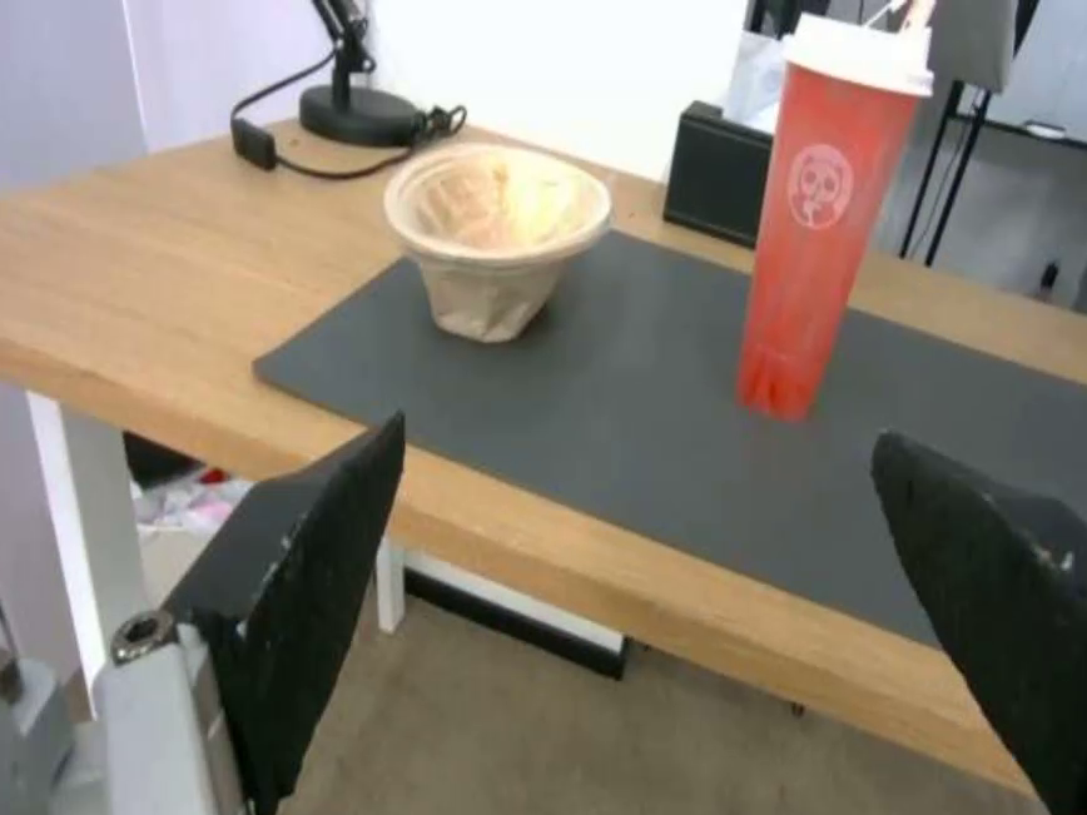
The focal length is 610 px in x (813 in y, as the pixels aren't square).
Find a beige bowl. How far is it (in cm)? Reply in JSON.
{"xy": [489, 217], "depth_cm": 52.4}
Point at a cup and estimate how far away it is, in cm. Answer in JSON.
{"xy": [855, 83], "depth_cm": 34.1}
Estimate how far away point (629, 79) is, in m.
0.86
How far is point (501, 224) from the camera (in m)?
0.53
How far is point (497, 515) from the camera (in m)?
0.33
